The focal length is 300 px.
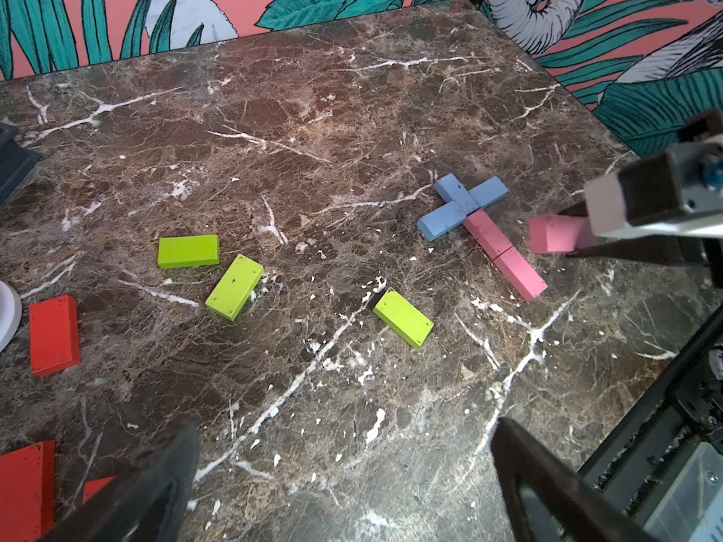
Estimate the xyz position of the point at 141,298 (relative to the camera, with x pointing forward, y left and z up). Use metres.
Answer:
(0.295, 0.223, -0.026)

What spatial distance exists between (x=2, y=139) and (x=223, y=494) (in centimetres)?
40.1

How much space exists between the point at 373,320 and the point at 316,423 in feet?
0.371

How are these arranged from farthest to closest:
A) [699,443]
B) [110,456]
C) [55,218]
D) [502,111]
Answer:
[502,111]
[699,443]
[55,218]
[110,456]

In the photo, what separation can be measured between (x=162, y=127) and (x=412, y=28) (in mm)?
503

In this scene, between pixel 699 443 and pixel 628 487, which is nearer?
pixel 628 487

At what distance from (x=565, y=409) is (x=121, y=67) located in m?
0.702

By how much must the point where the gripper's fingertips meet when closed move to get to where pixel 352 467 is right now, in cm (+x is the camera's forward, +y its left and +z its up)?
(18.2, 0.3, -11.8)

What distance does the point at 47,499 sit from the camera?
218 mm

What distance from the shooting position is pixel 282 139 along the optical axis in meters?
0.415

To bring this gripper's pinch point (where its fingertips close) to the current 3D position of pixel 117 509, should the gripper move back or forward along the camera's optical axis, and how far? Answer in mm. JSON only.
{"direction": "back", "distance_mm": 35}

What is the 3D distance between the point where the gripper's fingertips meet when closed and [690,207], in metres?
0.201

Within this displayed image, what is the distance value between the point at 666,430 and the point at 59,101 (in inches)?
32.08

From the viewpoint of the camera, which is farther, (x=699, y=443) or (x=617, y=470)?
(x=699, y=443)

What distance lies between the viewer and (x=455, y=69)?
56.6 cm

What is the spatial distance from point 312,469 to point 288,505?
31mm

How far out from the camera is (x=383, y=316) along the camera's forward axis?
0.330 m

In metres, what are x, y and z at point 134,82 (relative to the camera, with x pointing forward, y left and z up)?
(0.403, 0.321, 0.249)

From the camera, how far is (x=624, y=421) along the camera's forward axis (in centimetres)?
35.6

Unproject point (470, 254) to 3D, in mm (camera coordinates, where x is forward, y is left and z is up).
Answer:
(403, -140, 21)

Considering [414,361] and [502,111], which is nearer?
[414,361]

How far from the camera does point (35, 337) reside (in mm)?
250

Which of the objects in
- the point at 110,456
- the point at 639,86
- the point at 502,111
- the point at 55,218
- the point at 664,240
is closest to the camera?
the point at 664,240

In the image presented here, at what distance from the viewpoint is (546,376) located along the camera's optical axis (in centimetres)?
35.5

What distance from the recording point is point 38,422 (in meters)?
0.240

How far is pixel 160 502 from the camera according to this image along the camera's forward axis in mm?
78

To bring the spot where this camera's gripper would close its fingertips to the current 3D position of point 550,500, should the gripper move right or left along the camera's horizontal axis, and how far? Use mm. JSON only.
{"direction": "right", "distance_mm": 49}
